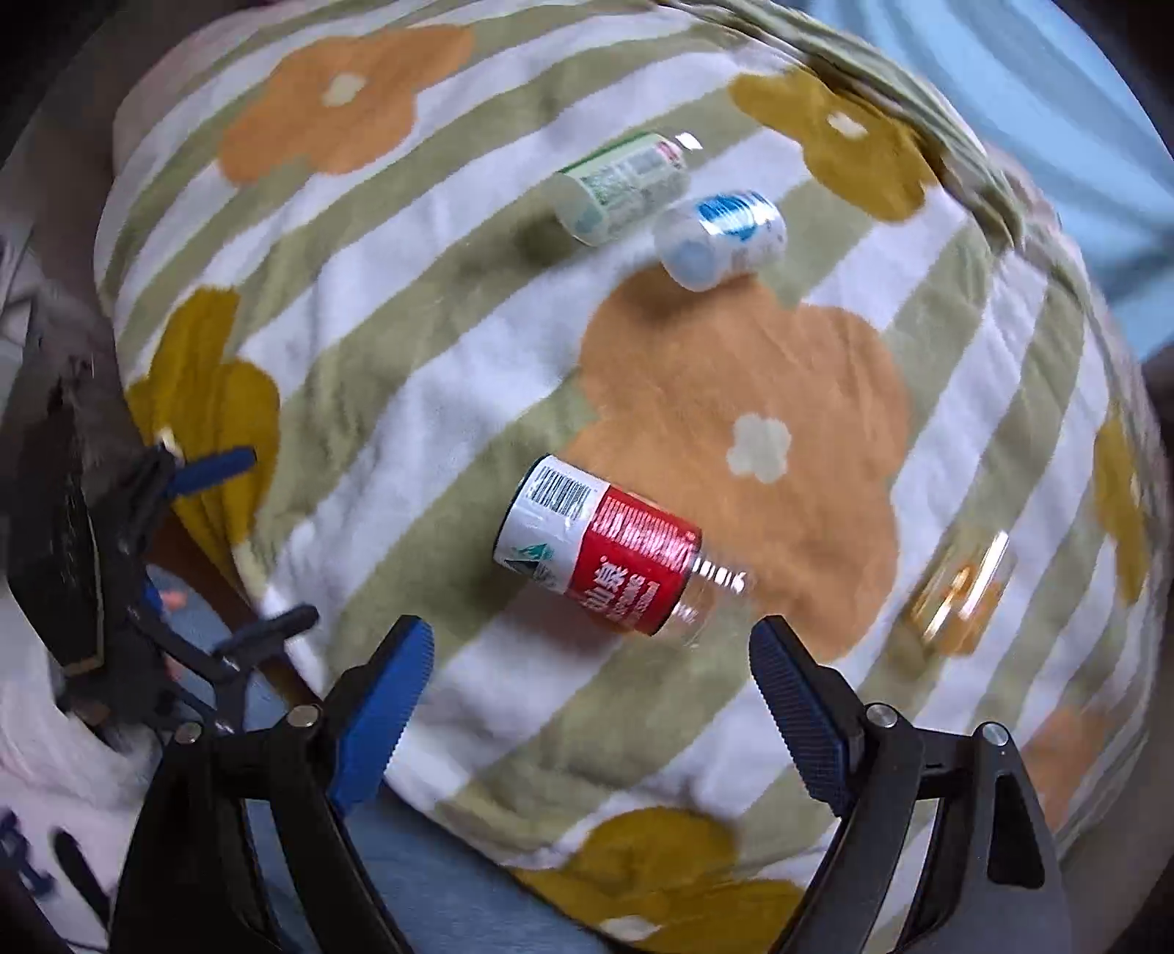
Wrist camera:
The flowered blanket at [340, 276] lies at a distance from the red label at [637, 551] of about 28.8 centimetres.
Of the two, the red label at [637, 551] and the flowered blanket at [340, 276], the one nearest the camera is the red label.
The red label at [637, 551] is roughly 4.9 centimetres across.
